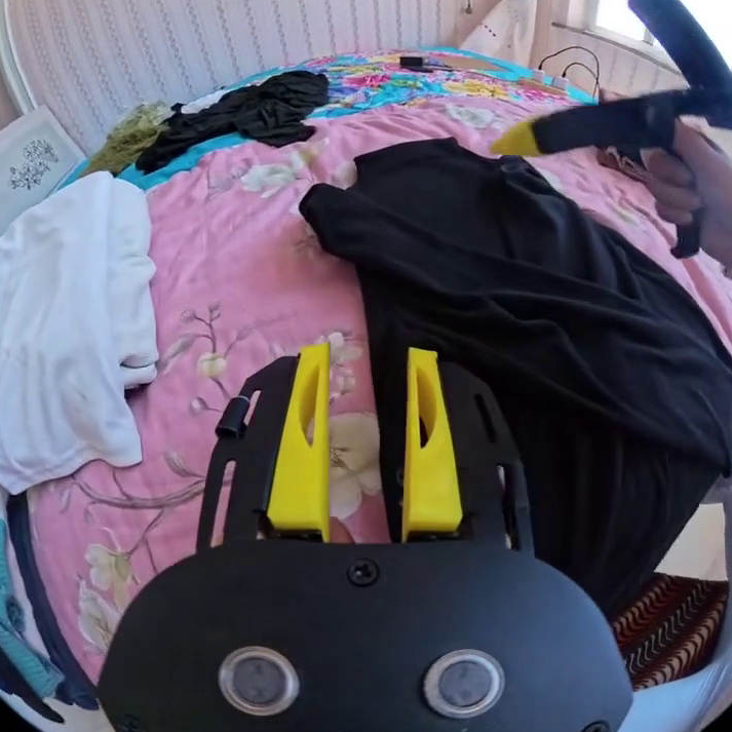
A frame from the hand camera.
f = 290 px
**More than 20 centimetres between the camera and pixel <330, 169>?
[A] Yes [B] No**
A

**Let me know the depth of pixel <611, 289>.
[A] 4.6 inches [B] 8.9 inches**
B

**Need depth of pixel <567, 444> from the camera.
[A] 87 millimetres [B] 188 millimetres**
B

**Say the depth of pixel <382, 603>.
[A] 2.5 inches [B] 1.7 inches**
B

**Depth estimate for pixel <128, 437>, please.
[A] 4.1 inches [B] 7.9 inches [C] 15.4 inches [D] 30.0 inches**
B

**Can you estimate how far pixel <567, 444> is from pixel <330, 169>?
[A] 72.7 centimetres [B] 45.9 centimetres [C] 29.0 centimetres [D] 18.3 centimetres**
B

